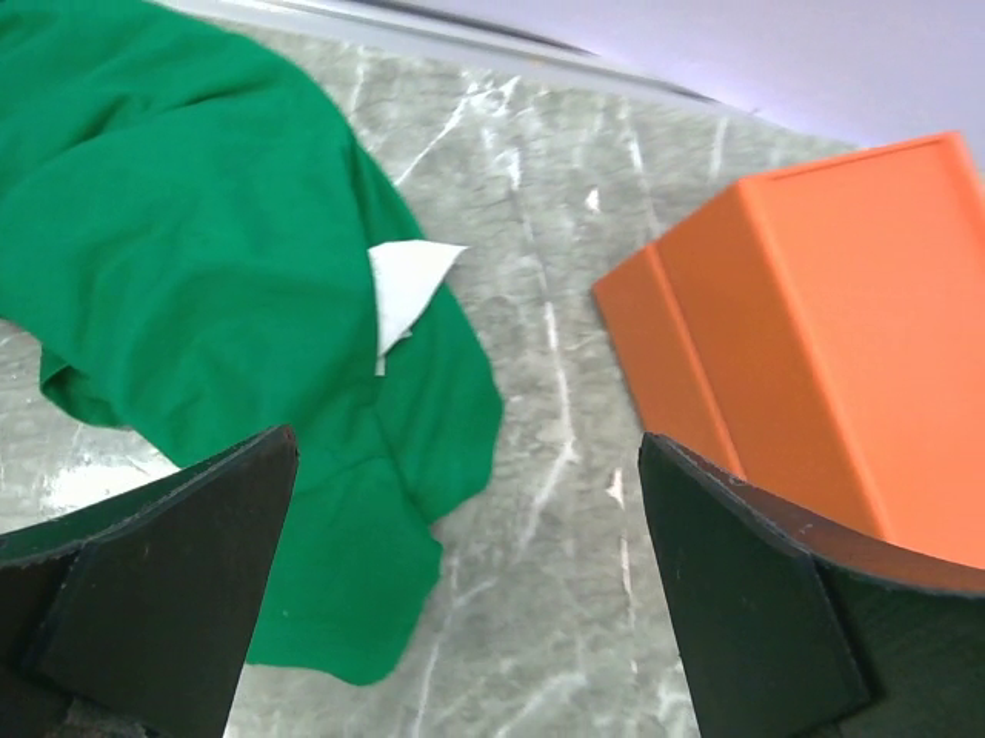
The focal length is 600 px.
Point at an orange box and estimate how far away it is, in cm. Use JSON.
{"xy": [798, 329], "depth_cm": 26.2}
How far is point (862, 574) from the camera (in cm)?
6.4
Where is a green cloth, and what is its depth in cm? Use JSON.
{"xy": [196, 206], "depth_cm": 27.0}
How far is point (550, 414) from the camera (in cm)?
37.5
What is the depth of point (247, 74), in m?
0.322
